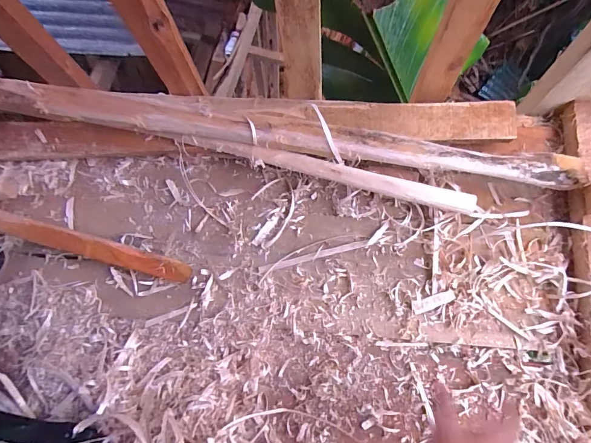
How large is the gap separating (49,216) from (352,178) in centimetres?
47.7

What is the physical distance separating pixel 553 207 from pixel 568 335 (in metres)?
0.192

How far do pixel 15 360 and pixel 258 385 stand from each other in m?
0.347

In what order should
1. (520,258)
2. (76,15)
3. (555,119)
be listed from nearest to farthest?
(520,258)
(555,119)
(76,15)

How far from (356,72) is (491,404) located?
0.855 meters

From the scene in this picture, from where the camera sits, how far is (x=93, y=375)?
50.2 cm

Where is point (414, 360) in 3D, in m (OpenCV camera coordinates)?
(0.169, 0.196, 0.496)

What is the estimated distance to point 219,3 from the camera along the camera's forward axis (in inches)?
71.26

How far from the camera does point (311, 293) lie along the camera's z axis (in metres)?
0.535

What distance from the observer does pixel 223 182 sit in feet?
1.965

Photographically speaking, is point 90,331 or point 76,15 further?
point 76,15

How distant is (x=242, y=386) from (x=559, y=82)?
0.626 m

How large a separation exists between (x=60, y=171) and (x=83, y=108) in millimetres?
146

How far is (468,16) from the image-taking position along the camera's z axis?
0.399 metres

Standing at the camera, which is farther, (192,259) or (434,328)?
(192,259)

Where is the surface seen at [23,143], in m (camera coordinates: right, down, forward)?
(-0.422, -0.121, 0.606)

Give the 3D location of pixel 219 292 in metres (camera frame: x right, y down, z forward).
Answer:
(-0.111, 0.105, 0.549)

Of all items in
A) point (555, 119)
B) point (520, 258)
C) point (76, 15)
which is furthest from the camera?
point (76, 15)

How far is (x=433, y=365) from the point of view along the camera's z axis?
1.614 feet

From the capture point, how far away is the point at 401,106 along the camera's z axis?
54.0 centimetres

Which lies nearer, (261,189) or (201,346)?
(201,346)

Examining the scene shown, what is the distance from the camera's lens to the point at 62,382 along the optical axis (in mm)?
524

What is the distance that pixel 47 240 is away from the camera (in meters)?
0.545
